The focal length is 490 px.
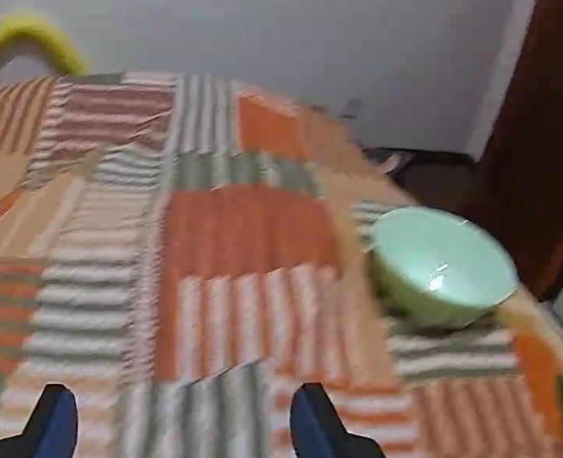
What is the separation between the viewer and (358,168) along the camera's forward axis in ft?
2.525

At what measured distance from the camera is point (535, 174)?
2.041 metres

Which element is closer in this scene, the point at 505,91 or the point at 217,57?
the point at 217,57

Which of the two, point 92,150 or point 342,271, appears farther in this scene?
point 92,150

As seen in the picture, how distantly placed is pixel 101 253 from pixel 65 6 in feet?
3.985

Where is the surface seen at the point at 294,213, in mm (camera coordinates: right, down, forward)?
(13, -15, 485)

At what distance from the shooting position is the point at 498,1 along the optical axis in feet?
6.441

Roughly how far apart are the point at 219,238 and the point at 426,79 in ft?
6.268

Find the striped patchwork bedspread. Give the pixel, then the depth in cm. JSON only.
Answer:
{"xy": [108, 250], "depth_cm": 40.4}

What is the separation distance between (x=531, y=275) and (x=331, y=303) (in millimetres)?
1994

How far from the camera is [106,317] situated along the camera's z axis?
0.351 m

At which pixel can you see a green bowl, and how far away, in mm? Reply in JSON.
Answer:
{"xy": [442, 266], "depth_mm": 476}

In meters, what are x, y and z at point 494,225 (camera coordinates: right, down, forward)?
(1.056, -0.035, 2.216)

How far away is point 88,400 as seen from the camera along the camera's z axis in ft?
0.958

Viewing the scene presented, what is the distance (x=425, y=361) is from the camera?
38.0 cm

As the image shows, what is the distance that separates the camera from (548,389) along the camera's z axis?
1.249ft

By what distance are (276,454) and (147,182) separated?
0.395m

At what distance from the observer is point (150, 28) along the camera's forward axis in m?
1.433

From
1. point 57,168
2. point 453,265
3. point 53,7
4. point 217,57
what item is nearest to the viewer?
point 453,265
